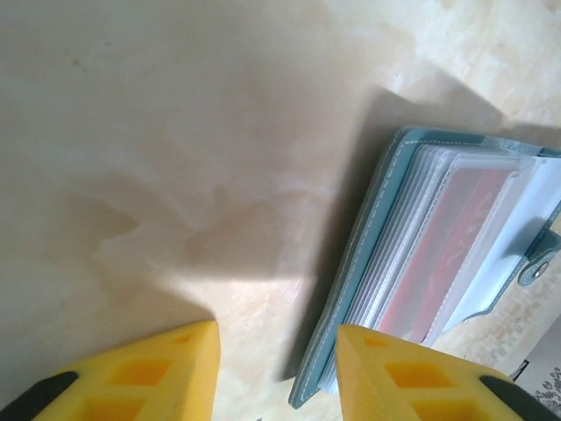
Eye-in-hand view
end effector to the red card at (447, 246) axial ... 3.1 centimeters
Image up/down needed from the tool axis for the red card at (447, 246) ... up
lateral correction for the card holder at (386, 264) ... right
